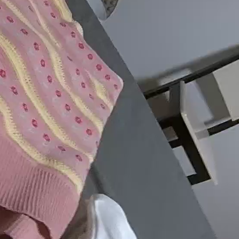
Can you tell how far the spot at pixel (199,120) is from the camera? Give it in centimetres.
161 centimetres
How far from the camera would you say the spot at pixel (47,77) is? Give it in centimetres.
28 centimetres
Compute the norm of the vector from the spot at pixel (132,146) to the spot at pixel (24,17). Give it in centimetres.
24 centimetres
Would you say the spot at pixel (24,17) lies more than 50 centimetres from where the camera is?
No
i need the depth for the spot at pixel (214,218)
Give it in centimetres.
213 centimetres
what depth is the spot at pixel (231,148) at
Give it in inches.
74 inches
